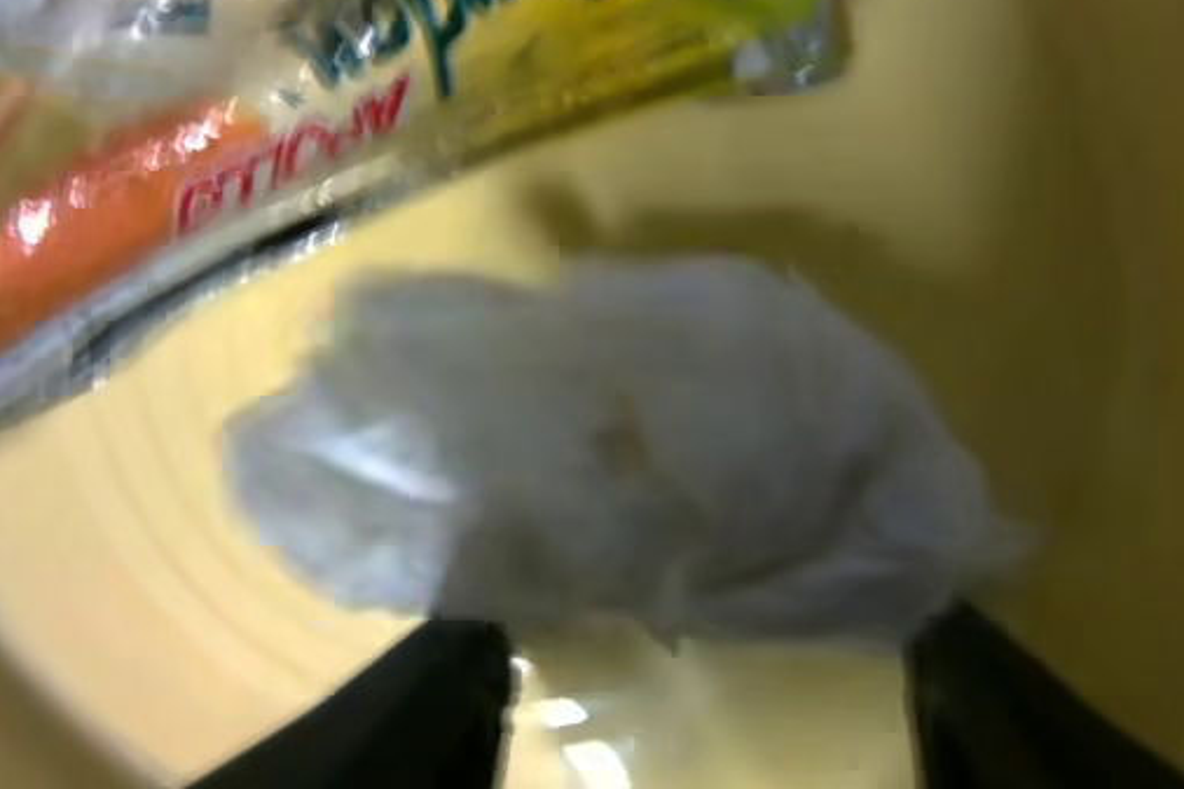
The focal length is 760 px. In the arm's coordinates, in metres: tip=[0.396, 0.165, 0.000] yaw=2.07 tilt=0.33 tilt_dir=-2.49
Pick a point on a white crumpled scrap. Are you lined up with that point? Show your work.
White crumpled scrap: at (639, 453)
Spot straight below the gripper: (700, 642)
Offset right in the image ≈ -0.006 m
Offset up in the image ≈ 0.026 m
Image right, in the arm's axes = (cos(yaw), sin(yaw)) = (cos(2.07), sin(2.07)) = (-0.479, 0.878)
Image up, in the arm's axes = (-sin(yaw), cos(yaw)) = (-0.878, -0.479)
Move = offset right * image right + offset up * image up = -0.006 * (-0.479, 0.878) + 0.026 * (-0.878, -0.479) = (-0.020, -0.018) m
New position = tip + move = (0.396, 0.165) + (-0.020, -0.018) = (0.376, 0.147) m
Length of the move = sqrt((-0.020)^2 + (-0.018)^2) = 0.027 m
Lined up (within 0.02 m)? 0.027 >= 0.02, so no
